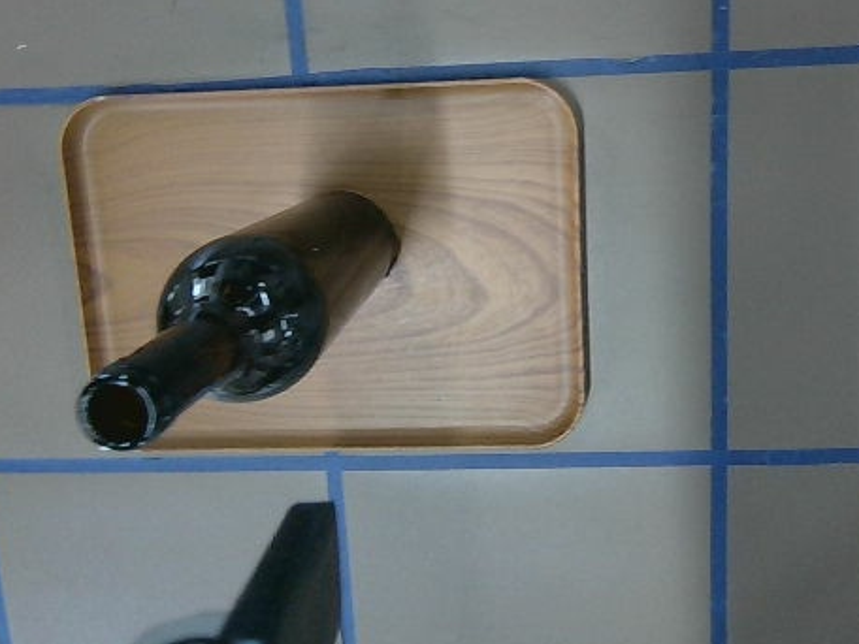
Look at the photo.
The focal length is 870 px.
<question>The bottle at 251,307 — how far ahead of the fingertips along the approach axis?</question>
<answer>19.4 cm</answer>
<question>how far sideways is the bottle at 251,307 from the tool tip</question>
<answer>Left: 12.7 cm</answer>
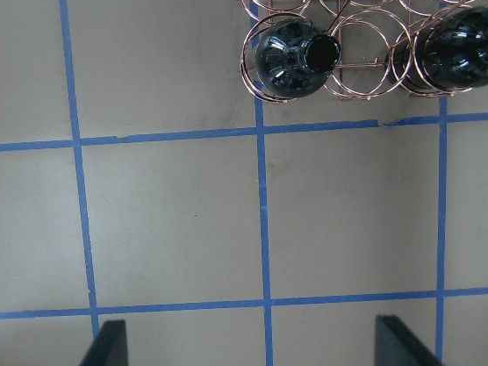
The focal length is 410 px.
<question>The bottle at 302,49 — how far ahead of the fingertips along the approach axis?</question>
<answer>13.8 cm</answer>
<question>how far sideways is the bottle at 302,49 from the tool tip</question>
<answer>Right: 4.6 cm</answer>
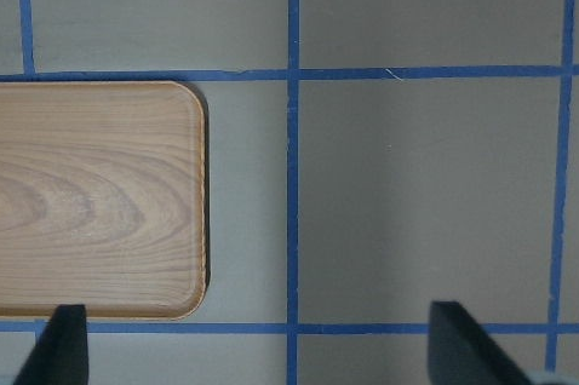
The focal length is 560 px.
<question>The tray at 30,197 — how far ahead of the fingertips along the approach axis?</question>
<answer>36.6 cm</answer>
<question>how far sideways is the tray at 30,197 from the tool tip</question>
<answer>Left: 18.5 cm</answer>
